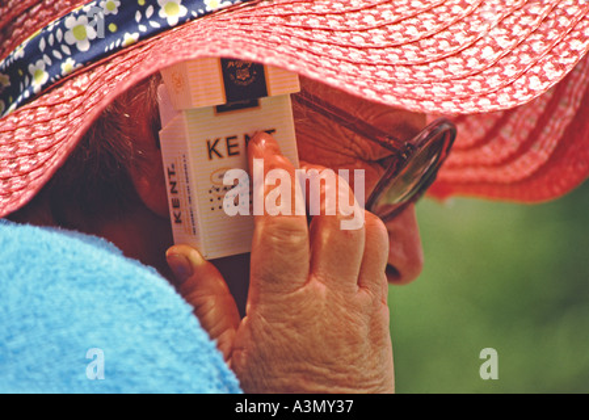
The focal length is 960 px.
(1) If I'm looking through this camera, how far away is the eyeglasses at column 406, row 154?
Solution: About 47.0 cm from the camera.
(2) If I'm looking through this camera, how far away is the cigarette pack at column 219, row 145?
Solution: About 38.5 cm from the camera.
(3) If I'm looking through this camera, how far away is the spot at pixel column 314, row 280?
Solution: About 38.2 cm from the camera.
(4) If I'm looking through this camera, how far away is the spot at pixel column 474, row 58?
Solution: About 40.0 cm from the camera.
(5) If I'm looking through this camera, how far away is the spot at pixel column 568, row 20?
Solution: About 41.4 cm from the camera.
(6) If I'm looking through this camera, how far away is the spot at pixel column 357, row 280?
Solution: About 39.6 cm from the camera.
